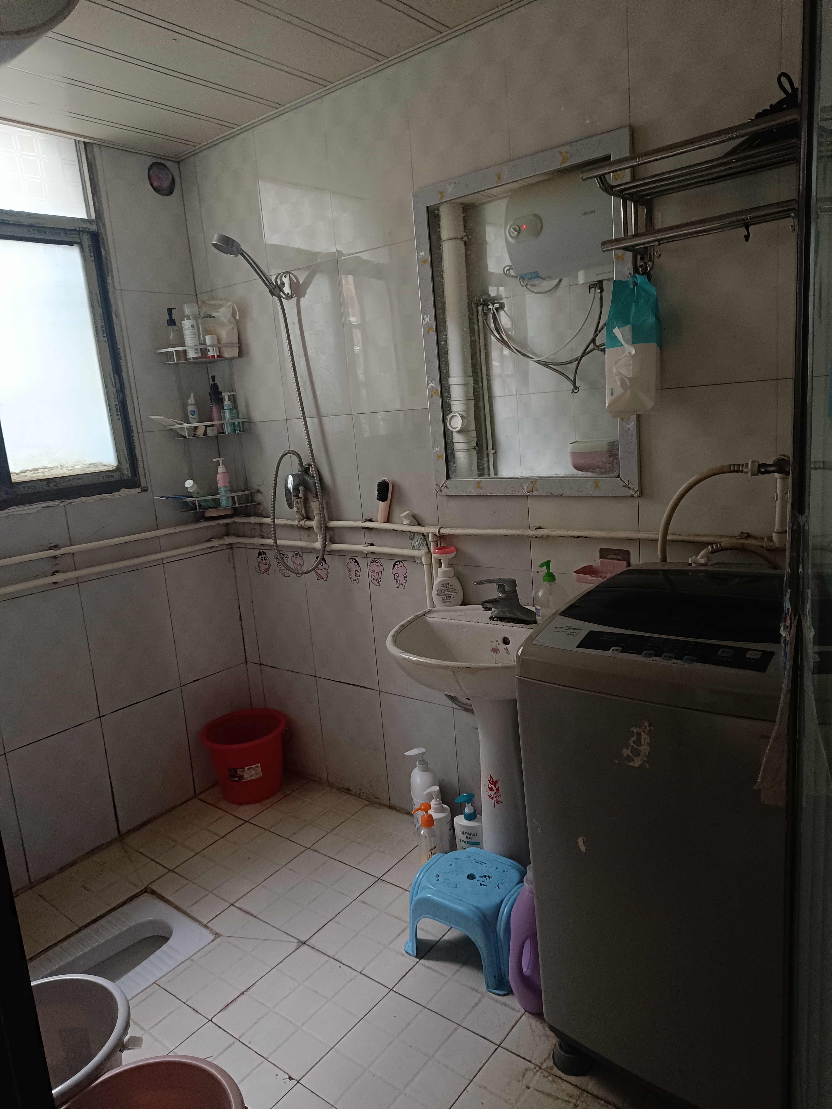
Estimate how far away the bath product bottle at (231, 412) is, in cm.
265.6
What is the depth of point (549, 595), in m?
1.800
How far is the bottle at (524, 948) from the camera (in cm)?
172.8
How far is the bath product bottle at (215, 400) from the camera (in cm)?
263.0
